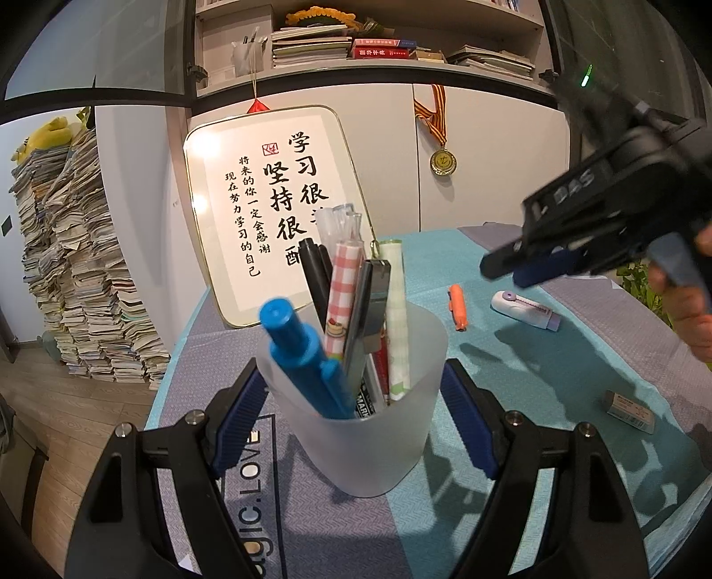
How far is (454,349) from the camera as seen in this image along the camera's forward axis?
219 mm

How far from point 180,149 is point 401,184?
1.693 feet

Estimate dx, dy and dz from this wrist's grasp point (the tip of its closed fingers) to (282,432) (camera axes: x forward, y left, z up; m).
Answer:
(0.032, 0.051, -0.061)

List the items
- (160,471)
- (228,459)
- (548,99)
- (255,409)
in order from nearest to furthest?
(228,459) < (255,409) < (160,471) < (548,99)

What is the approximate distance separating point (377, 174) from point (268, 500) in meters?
0.60

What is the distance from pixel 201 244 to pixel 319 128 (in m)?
0.19

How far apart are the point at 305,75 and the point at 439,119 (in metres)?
0.32

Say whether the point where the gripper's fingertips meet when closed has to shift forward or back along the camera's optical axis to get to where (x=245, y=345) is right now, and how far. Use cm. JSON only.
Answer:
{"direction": "forward", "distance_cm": 11.1}

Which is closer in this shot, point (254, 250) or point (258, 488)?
point (258, 488)

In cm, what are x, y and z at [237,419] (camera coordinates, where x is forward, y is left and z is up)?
(7.7, 4.0, -4.3)

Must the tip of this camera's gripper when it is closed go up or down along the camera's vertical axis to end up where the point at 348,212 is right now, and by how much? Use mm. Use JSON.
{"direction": "up", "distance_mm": 71}

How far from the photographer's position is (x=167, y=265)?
53.5 centimetres

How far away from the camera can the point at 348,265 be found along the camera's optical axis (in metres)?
0.09

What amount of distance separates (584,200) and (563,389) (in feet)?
0.51

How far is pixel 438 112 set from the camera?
50.1 centimetres

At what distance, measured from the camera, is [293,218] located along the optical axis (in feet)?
0.92

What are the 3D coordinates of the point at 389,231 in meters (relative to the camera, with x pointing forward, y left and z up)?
(0.645, -0.076, 0.143)

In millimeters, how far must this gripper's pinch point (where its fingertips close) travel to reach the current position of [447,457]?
87

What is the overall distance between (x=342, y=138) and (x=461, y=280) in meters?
0.23

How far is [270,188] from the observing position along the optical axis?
269mm

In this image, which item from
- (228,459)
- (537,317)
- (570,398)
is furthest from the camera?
(537,317)

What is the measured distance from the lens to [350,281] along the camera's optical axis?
9.0 cm

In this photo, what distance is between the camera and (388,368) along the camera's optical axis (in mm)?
120

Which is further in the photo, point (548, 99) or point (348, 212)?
point (548, 99)

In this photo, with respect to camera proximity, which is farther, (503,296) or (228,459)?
(503,296)

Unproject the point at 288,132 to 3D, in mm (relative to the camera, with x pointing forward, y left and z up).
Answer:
(274, 81, 184)

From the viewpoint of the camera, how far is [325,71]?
46.0cm
